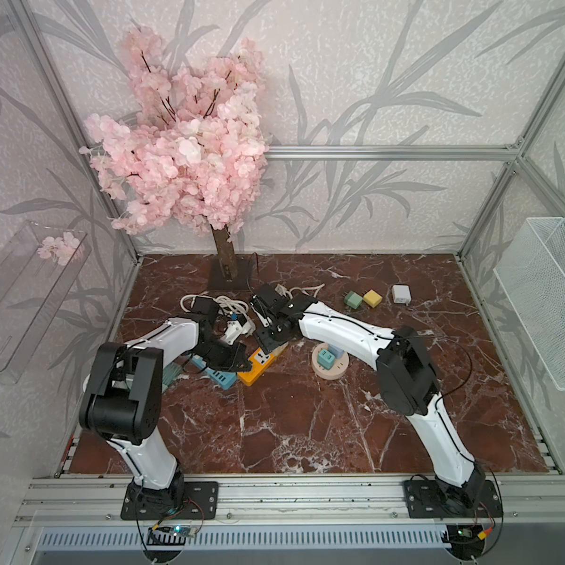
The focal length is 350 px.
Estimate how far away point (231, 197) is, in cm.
77.9
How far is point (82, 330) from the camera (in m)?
0.97
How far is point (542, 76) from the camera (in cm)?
83.4
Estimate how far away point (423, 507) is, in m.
0.74
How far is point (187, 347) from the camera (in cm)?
66.6
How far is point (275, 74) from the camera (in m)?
0.83
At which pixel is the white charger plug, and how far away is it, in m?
(400, 294), 1.093 m
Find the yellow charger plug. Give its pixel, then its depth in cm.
(371, 297), 109.3 cm
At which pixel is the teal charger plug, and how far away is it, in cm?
(325, 359), 89.3 cm
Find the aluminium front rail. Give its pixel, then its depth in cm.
(526, 497), 76.5 cm
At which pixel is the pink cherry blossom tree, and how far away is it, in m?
(189, 149), 0.596 m
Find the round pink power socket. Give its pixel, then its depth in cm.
(327, 366), 90.6 cm
